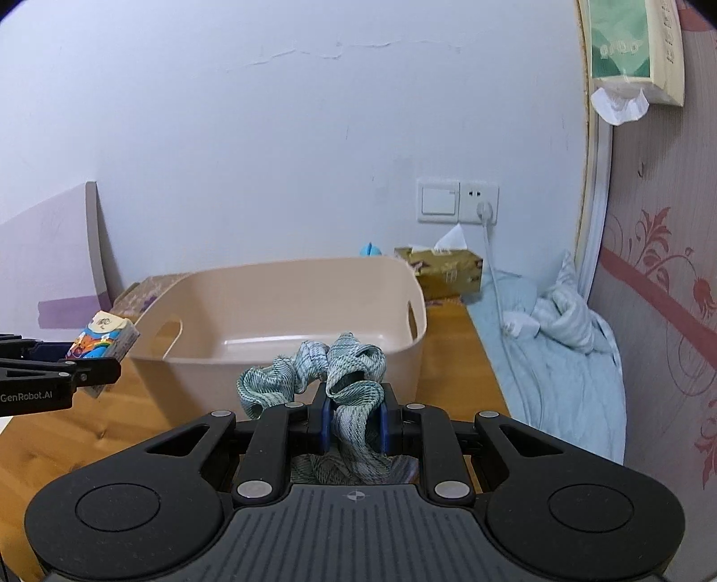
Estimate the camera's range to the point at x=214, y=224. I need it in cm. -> 68.1
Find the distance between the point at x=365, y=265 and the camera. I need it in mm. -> 417
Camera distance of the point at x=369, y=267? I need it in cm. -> 41.8
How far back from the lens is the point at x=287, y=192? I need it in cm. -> 64.2
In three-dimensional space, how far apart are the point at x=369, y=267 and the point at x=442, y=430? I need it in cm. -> 34.8
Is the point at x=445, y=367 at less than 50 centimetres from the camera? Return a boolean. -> True
